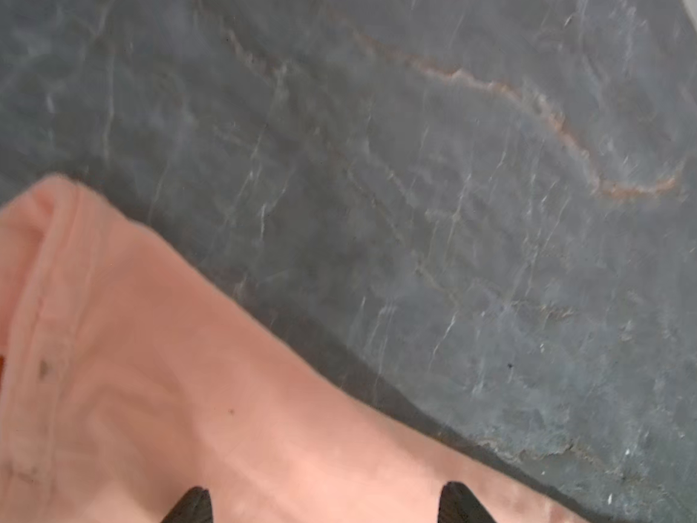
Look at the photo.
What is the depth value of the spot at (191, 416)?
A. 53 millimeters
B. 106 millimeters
B
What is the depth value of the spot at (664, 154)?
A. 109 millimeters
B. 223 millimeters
B
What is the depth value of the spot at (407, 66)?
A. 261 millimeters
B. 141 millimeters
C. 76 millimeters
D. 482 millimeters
B
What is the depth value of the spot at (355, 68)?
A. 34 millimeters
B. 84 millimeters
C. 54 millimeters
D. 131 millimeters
D
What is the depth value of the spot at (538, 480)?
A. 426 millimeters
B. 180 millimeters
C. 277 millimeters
B
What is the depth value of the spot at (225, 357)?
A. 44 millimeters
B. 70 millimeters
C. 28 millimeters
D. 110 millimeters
D
